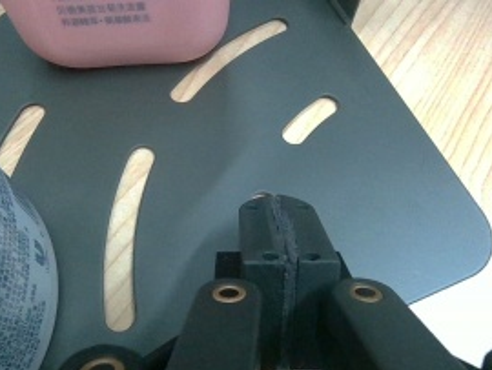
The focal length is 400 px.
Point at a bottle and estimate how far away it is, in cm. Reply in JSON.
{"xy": [84, 33], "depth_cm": 11.9}
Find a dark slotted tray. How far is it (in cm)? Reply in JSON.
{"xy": [367, 168], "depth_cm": 12.7}
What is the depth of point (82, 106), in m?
0.13
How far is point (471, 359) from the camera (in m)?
0.10
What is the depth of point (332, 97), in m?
0.14
